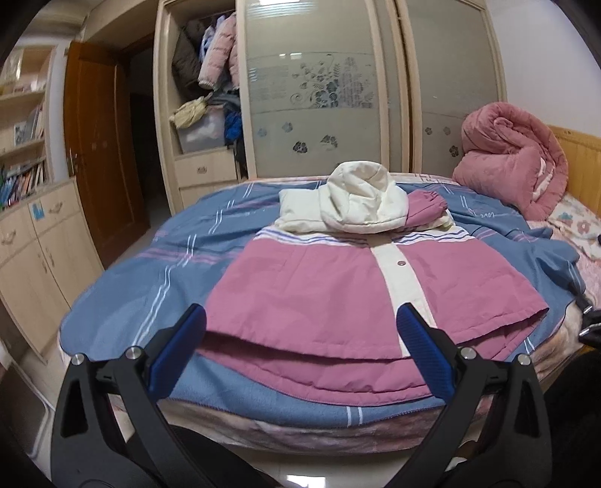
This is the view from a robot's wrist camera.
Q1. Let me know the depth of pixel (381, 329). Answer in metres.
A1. Roughly 0.262 m.

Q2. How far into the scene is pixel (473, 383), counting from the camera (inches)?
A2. That's 1.8 in.

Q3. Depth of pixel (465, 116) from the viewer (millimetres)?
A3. 1038 mm from the camera.

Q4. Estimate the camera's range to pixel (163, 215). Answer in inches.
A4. 92.2 in from the camera.

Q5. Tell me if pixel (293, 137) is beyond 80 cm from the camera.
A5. yes

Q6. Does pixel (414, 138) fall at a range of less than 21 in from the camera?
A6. no

